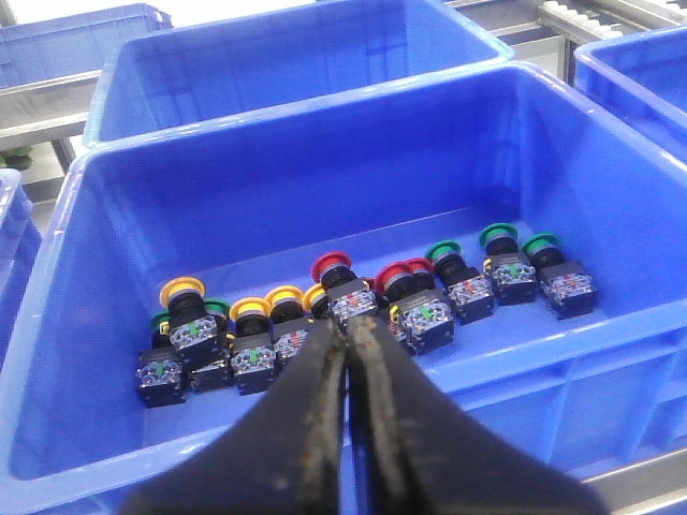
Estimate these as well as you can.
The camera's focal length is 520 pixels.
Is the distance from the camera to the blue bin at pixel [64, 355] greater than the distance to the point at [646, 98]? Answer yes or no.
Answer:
no
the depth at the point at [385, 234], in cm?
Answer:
57.5
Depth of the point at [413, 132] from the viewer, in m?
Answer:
0.518
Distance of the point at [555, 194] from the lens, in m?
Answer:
0.488
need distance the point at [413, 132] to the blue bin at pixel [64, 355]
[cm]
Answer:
35.3
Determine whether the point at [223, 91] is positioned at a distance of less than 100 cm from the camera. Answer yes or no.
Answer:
yes
